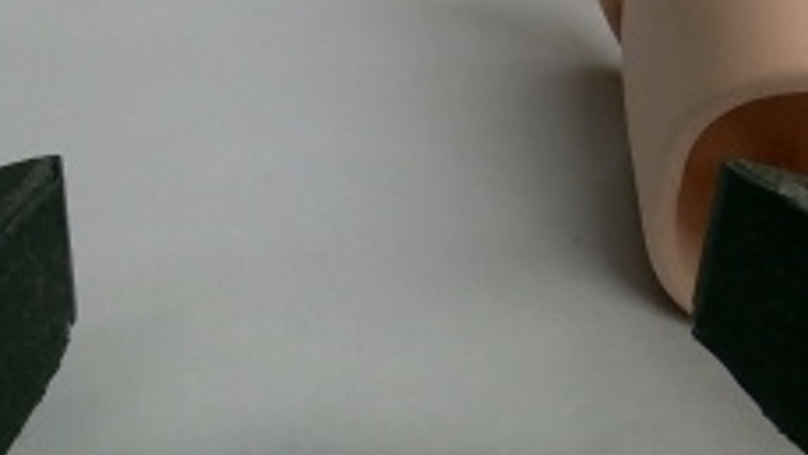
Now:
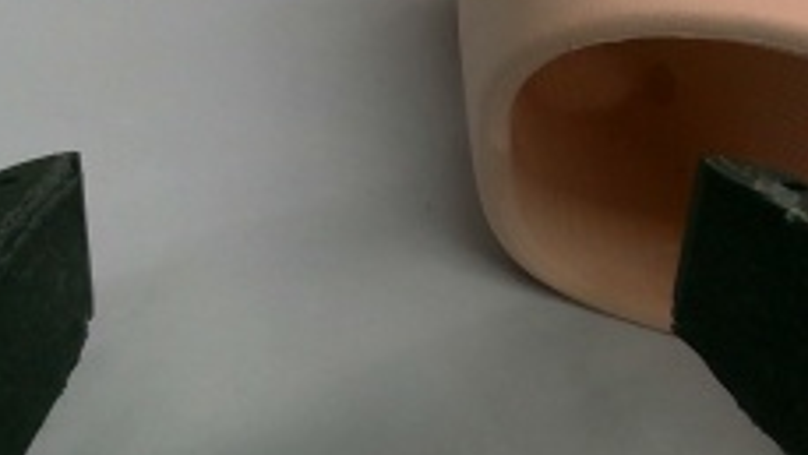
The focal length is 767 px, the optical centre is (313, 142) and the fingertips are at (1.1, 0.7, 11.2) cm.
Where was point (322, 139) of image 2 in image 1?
[480, 177]
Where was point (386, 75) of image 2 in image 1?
[532, 129]
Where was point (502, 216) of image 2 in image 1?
[662, 251]
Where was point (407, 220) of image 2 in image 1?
[557, 251]
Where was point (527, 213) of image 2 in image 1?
[683, 249]
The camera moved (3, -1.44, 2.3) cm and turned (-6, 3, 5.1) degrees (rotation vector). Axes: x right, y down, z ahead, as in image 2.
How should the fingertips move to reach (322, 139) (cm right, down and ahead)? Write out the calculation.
Same point in image 1: (480, 177)
Lens distortion: small
Without the rotation = (480, 177) rotated by (6, -3, -5.1) degrees = (437, 84)
Disparity in x = 437 - 322 = 115 px
Pixels from centre = 437 - 313 = 124 px
Depth = (focal length * move right - pixels from centre * move ahead) / disparity = (767 * 3 - 124 * 2.3) / 115 = (2301 - 285.2) / 115 = 2015.8 / 115 = 17.5 cm
Right of the camera = (x - centre x) * depth / focal length = (322 - 313) * 17.5 / 767 = 0.2 cm
Down from the camera = (y - centre y) * depth / focal length = (139 - 142) * 17.5 / 767 = -0.1 cm
From the fingertips = (right, down, depth) - fingertips = (0.2, -0.1, 17.5) - (1.1, 0.7, 11.2) = (-0.9, -0.8, 6.3) cm
Between the fingers? no
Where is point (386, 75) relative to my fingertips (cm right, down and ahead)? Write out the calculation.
Same point in image 1: (532, 129)
Lens distortion: small
Without the rotation = (532, 129) rotated by (6, -3, -5.1) degrees = (485, 31)
Disparity in x = 485 - 386 = 99 px
Pixels from centre = 485 - 313 = 172 px
Depth = (focal length * move right - pixels from centre * move ahead) / disparity = (767 * 3 - 172 * 2.3) / 99 = (2301 - 395.6) / 99 = 1905.4 / 99 = 19.2 cm
Right of the camera = (x - centre x) * depth / focal length = (386 - 313) * 19.2 / 767 = 1.8 cm
Down from the camera = (y - centre y) * depth / focal length = (75 - 142) * 19.2 / 767 = -1.7 cm
From the fingertips = (right, down, depth) - fingertips = (1.8, -1.7, 19.2) - (1.1, 0.7, 11.2) = (0.7, -2.4, 8.0) cm
Between the fingers? no
